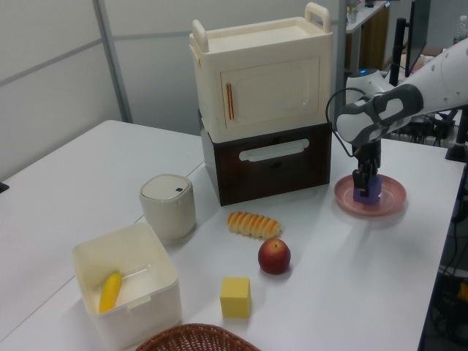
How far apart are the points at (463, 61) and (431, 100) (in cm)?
9.9
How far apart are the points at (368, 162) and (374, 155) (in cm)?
3.4
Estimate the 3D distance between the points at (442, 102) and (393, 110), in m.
0.093
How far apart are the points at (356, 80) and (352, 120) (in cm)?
13.5
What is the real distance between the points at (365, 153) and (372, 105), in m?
0.262
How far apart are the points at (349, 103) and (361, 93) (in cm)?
4.6
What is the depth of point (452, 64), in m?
0.767
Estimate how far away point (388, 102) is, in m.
0.888
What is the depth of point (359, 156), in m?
1.185
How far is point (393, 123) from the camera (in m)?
1.018
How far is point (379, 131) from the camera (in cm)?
101.0
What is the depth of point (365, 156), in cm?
117.6
